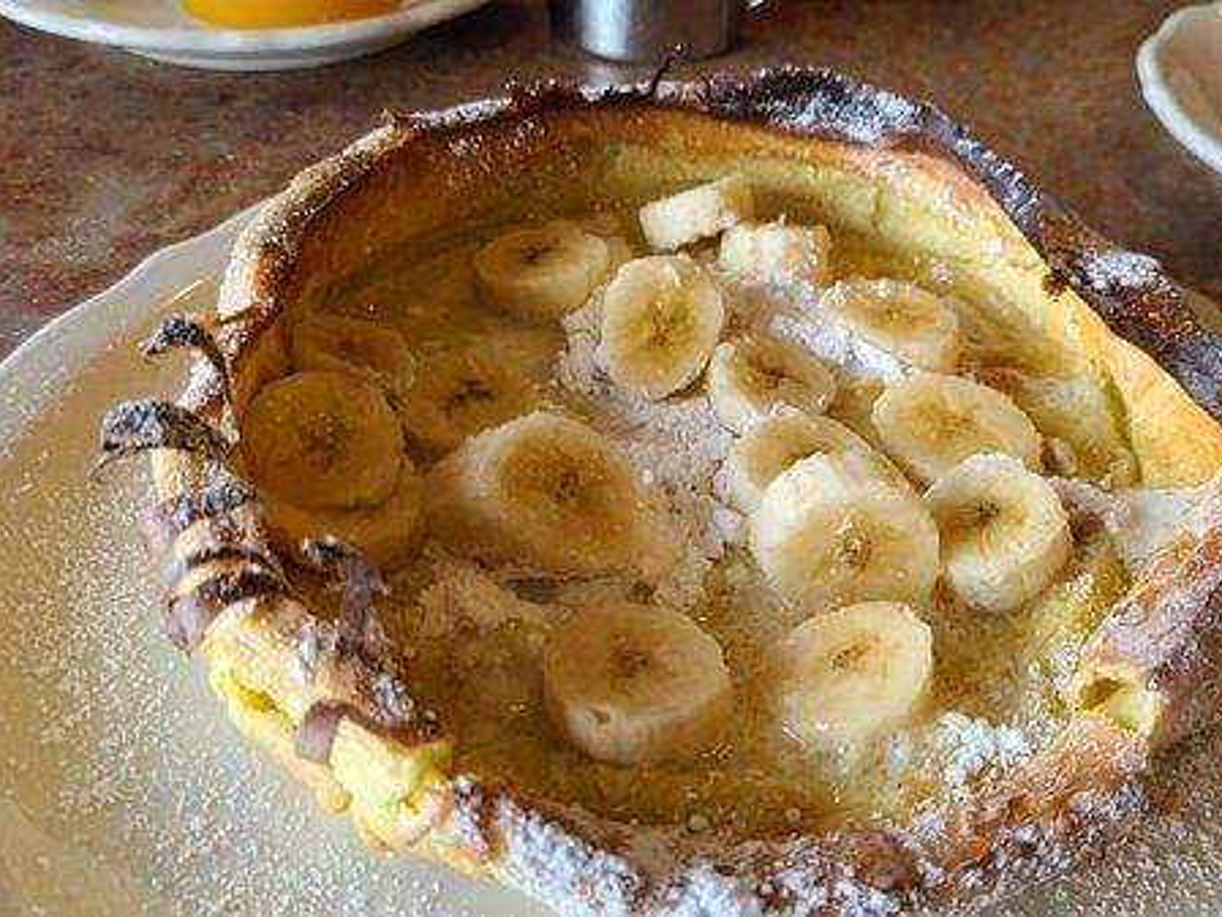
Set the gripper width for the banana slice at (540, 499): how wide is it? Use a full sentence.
To grasp the banana slice at (540, 499), the gripper must open about 25 mm.
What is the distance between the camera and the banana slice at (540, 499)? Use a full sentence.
Judging by eye, the banana slice at (540, 499) is 386 mm from the camera.
